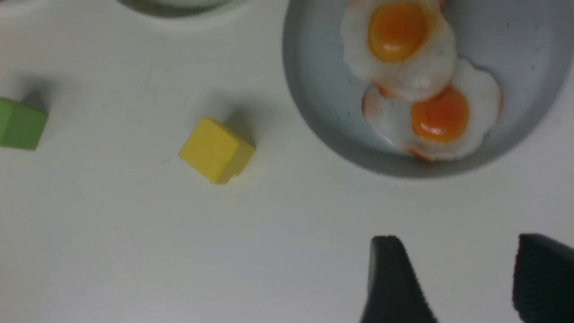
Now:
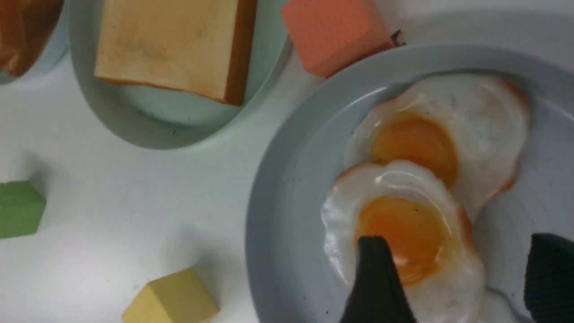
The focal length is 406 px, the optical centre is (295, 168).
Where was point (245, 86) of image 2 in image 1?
out of view
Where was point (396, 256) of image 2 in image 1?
[406, 30]
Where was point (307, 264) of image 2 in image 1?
[329, 79]
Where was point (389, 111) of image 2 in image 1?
out of view
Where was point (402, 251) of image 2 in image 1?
[408, 26]
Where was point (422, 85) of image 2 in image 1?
out of view
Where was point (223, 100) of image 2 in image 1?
out of view
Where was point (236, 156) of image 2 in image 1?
[254, 19]
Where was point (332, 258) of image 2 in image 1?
[352, 60]
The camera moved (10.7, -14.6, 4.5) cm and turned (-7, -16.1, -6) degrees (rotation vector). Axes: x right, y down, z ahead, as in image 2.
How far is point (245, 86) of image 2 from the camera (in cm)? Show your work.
In image 1: out of view, so can't triangulate
Estimated depth ≈ 24.7 cm
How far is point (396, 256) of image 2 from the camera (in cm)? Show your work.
In image 1: (406, 30)
Lens distortion: small
Without the rotation = (406, 30) rotated by (7, 16.1, 6) degrees = (574, -31)
Disparity in y = -31 - 256 = -287 px
Pixels from centre = -31 - 168 = -199 px
Depth = (focal length × move down - pixels from centre × move ahead) / disparity = (406 × (-14.6) - (-199) × 4.5) / (-287) = (-5927.6 - (-895.5)) / (-287) = -5032.1 / (-287) = 17.5 cm
